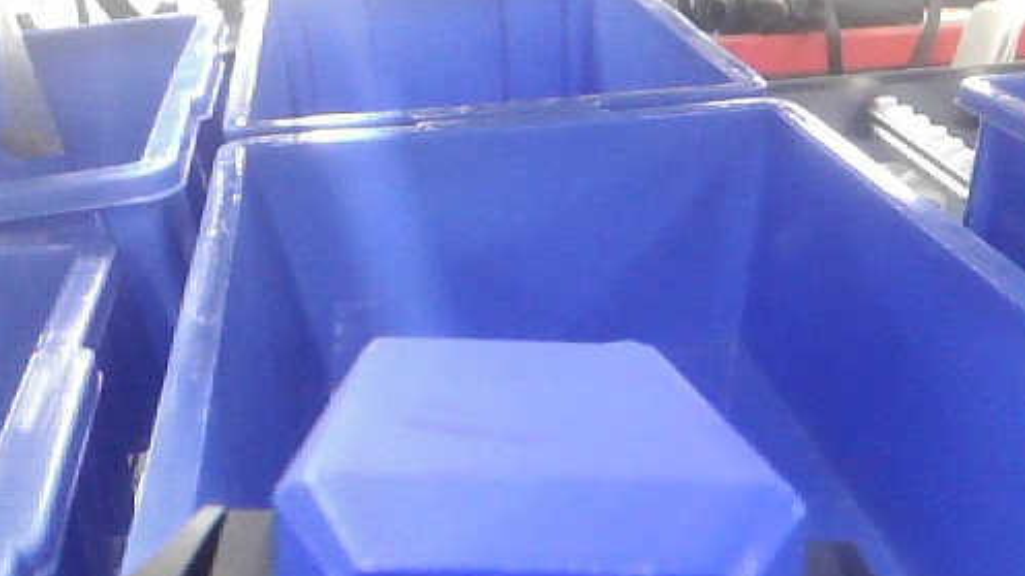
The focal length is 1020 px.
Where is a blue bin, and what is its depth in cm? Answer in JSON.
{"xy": [387, 48], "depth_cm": 103.6}
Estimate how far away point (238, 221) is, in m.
0.516
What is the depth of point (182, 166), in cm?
52.9
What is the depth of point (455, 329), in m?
0.670
